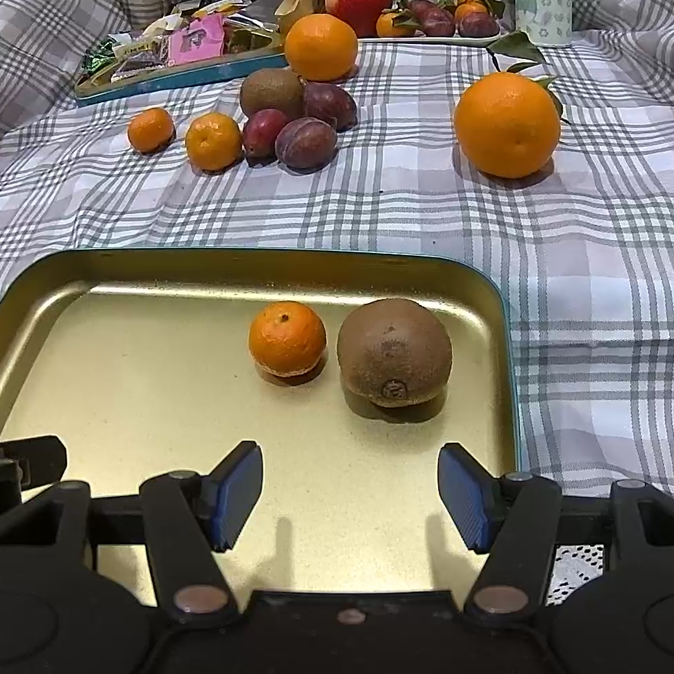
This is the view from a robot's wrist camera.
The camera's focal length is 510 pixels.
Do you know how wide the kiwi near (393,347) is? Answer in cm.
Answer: Approximately 5.3 centimetres.
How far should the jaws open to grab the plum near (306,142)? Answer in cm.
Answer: Approximately 4.3 centimetres.
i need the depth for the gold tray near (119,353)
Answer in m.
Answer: Approximately 0.288 metres.
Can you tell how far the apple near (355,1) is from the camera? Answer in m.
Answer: Approximately 0.469 metres.
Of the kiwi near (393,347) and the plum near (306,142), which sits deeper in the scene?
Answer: The plum.
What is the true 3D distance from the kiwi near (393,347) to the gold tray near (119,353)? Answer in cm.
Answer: Approximately 17.2 centimetres.
